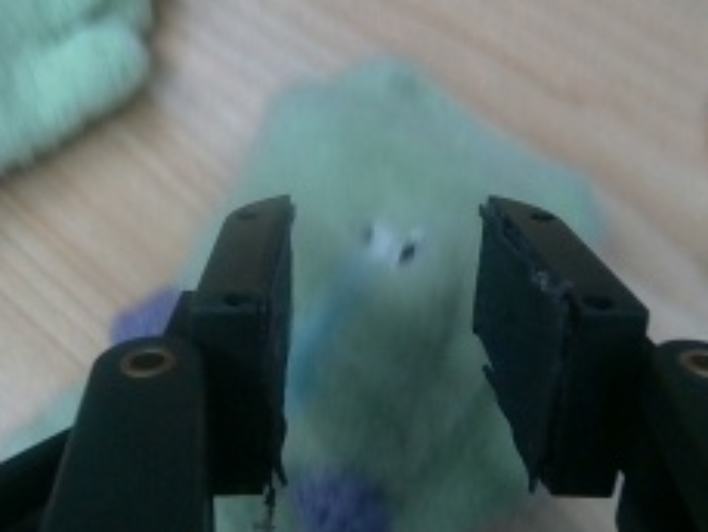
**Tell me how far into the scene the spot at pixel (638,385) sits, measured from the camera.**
About 7.0 cm

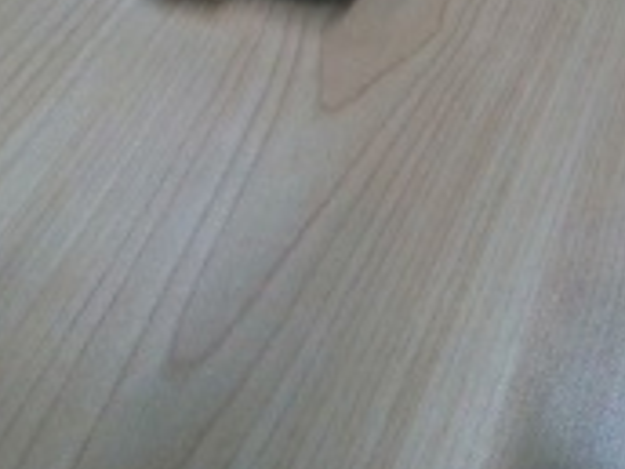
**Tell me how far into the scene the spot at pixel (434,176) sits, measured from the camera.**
About 14.4 cm

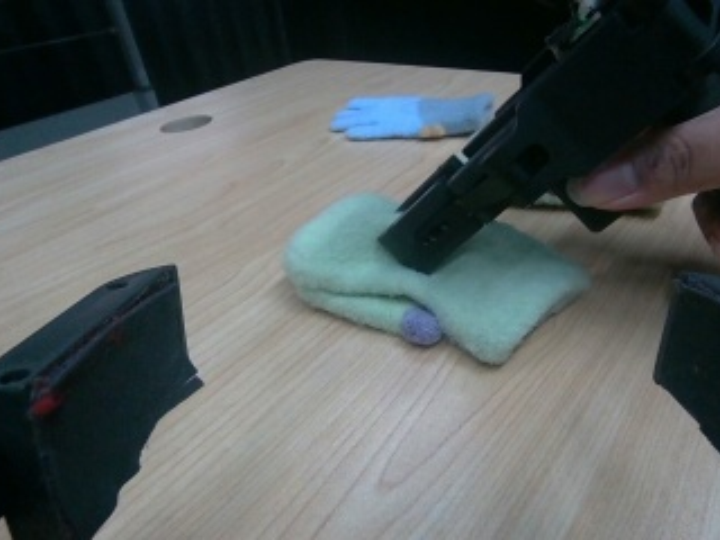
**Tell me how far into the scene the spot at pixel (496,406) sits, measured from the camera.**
About 15.9 cm

